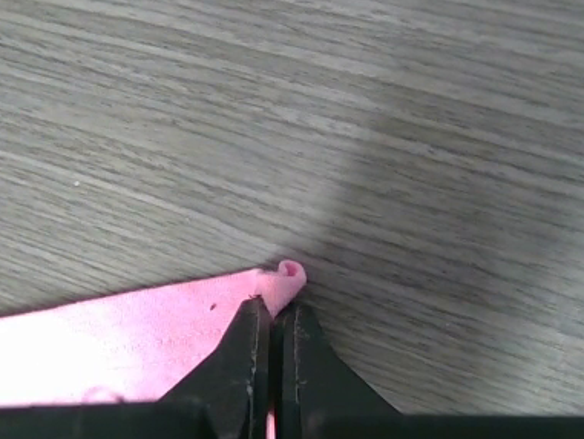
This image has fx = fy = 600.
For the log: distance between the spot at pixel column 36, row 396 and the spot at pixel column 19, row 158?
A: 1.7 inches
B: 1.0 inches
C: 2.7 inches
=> C
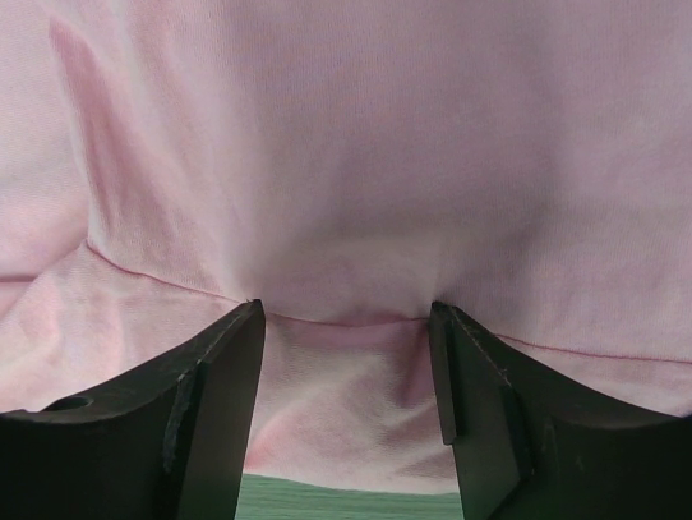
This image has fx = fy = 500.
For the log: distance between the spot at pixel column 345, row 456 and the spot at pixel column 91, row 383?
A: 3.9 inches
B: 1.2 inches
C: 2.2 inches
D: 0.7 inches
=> A
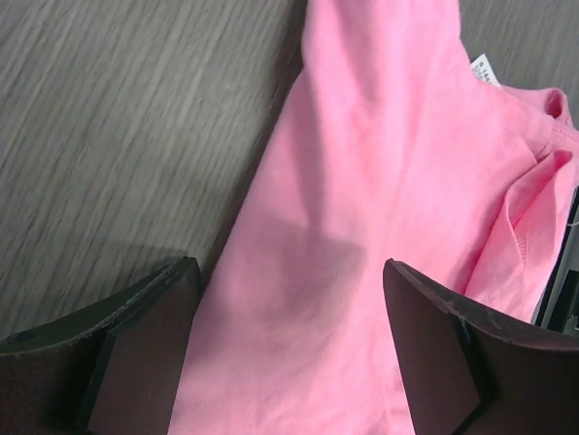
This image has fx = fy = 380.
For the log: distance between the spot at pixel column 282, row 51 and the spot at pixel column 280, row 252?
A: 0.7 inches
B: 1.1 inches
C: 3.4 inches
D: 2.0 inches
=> C
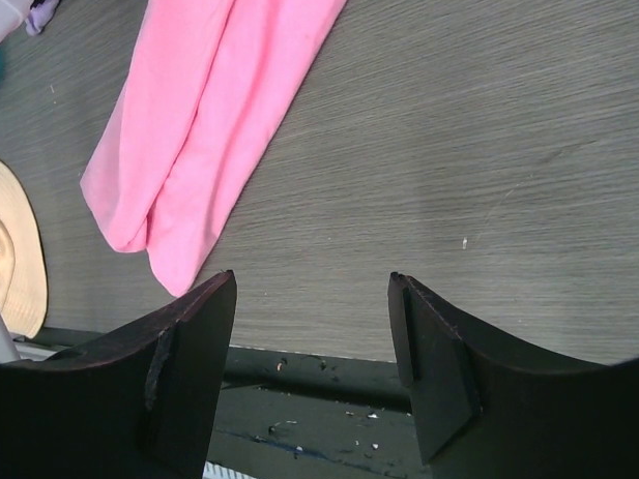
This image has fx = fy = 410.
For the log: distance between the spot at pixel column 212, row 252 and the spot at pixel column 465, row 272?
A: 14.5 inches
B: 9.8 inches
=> B
